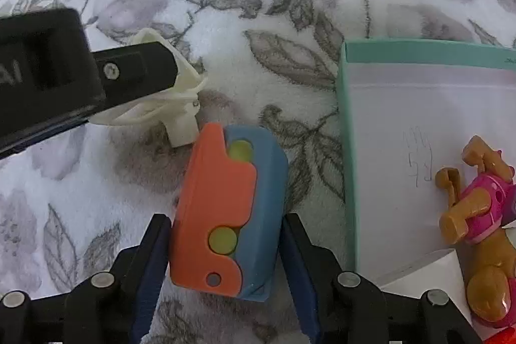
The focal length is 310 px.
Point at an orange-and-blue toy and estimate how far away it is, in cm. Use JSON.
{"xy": [225, 231], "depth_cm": 10.8}
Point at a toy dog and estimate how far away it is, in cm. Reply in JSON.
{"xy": [476, 204], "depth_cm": 8.5}
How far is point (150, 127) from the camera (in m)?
0.164
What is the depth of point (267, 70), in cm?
16.1
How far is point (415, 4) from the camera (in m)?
0.155
